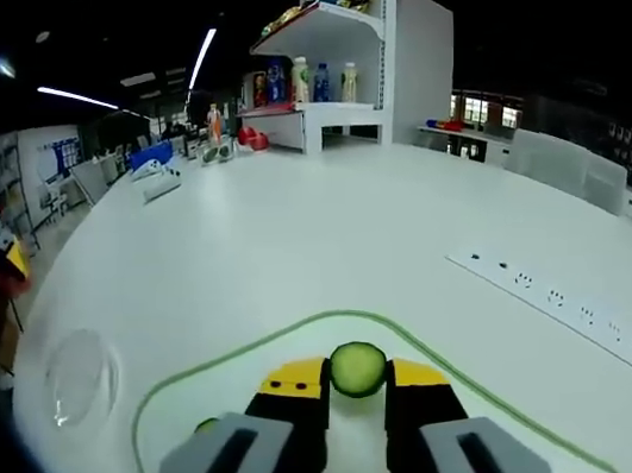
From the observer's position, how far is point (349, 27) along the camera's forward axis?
0.69 m

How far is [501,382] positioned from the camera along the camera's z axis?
0.346 feet

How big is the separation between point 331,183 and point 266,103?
0.89m

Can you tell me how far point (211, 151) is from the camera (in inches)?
31.60

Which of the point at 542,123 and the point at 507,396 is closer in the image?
the point at 507,396

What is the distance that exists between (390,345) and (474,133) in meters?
2.55

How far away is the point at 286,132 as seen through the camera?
0.82m

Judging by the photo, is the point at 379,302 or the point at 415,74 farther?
the point at 415,74

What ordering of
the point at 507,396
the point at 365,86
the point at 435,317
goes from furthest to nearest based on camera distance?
the point at 365,86 → the point at 435,317 → the point at 507,396

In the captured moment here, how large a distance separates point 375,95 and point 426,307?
0.91m

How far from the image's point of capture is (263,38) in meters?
0.89

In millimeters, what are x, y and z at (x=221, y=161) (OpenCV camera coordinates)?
(-327, -254, 790)

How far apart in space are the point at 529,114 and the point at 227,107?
260.90 inches

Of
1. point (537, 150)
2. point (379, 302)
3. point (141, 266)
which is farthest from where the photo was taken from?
point (537, 150)

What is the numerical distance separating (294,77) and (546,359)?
3.038 feet

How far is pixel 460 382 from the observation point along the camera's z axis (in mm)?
113

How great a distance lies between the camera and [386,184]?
1.491ft

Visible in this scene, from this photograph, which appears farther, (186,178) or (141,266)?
(186,178)

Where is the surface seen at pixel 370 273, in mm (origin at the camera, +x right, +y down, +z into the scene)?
(50, 35, 225)

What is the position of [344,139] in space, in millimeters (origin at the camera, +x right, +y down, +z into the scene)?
(120, -439, 1072)

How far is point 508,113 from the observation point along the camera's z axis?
3.44 meters

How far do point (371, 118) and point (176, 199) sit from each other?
712 millimetres

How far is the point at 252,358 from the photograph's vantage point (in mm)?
147
